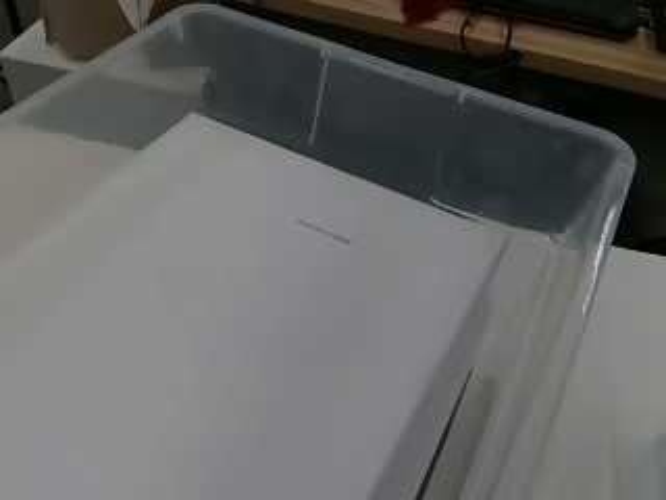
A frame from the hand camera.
In the depth comparison of the spot at 50,48 and the spot at 492,76, the closer one is the spot at 492,76.
From the spot at 50,48 to the spot at 492,76 it is 34 inches.
